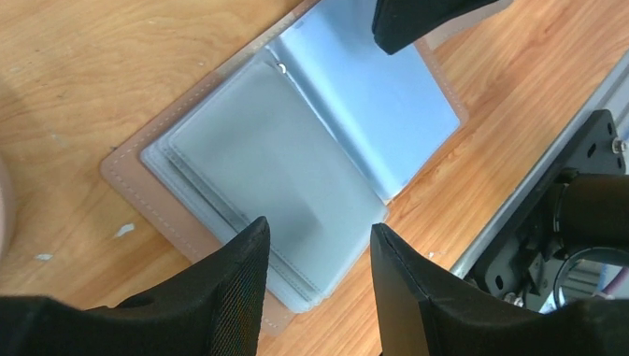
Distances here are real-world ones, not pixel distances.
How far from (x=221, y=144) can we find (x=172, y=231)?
3.9cm

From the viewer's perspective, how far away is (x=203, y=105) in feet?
0.489

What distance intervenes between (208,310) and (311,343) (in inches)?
5.35

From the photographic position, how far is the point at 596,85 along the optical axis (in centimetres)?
32.9

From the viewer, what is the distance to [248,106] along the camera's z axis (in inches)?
6.15

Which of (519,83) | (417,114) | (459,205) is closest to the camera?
(417,114)

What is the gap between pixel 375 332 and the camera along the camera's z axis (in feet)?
0.706

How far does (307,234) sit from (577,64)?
277mm

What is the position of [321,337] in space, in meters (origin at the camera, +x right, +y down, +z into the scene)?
(0.003, 0.079, 0.197)

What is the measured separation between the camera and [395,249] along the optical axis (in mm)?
114

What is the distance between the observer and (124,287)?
15.1 cm

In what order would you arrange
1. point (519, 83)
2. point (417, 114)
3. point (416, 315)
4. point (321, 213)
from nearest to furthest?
point (416, 315) → point (321, 213) → point (417, 114) → point (519, 83)

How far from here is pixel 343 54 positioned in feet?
0.602

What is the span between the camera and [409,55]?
20.2 cm

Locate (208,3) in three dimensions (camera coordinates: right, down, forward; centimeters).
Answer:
(-4.2, -7.0, 16.2)

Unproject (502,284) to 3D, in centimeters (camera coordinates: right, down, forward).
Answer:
(12.5, 7.1, 26.3)

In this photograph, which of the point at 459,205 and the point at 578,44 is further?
the point at 578,44

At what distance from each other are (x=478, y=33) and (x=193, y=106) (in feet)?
0.605

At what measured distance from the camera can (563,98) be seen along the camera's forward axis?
302 millimetres

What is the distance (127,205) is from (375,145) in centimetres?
11.2

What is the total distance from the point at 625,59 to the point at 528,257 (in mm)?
225

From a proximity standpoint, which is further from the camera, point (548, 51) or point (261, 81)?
point (548, 51)

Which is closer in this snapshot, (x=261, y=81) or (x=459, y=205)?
(x=261, y=81)
